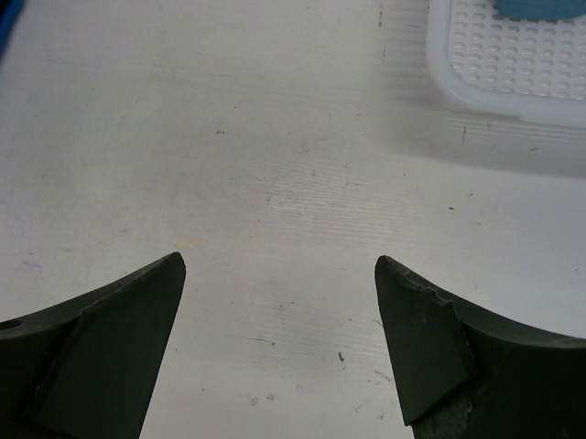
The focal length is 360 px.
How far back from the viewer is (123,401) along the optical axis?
99 mm

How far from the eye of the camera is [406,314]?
11.0 cm

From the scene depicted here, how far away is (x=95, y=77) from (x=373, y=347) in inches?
14.48

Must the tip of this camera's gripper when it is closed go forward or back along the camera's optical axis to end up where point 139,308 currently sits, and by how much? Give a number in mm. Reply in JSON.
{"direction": "back", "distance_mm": 41}

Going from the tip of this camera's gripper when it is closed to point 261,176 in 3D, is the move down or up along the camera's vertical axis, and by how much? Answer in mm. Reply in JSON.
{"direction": "up", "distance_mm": 61}

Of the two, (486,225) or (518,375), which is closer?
(518,375)

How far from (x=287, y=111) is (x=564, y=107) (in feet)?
0.694

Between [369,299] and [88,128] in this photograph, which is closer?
[369,299]

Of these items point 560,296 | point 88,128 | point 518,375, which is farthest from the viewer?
point 88,128

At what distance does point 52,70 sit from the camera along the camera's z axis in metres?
0.349

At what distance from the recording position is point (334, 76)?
0.333 metres

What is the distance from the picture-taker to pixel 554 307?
0.311m

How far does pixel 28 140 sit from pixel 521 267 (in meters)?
0.478

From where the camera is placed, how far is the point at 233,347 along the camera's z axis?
32.7 centimetres

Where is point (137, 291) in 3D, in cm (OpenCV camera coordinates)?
(-4.7, 2.0, 10.7)

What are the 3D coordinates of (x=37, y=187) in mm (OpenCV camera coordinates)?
(-248, -37, 345)

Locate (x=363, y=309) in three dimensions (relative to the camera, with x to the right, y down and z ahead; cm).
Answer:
(6.3, 7.6, 32.2)

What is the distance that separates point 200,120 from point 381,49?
0.181 metres

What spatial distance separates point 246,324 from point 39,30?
1.158ft

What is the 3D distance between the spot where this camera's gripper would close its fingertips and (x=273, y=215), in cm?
18.3

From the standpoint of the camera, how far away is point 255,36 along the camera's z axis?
339 mm

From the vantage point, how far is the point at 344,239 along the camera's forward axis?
0.326 m

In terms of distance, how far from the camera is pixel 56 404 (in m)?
0.071

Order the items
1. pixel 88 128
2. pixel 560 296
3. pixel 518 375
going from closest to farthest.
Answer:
1. pixel 518 375
2. pixel 560 296
3. pixel 88 128

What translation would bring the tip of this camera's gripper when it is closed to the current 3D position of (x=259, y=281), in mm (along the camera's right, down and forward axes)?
(-25, 35, 179)

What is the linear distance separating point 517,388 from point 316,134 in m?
0.296

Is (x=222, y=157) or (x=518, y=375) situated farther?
(x=222, y=157)
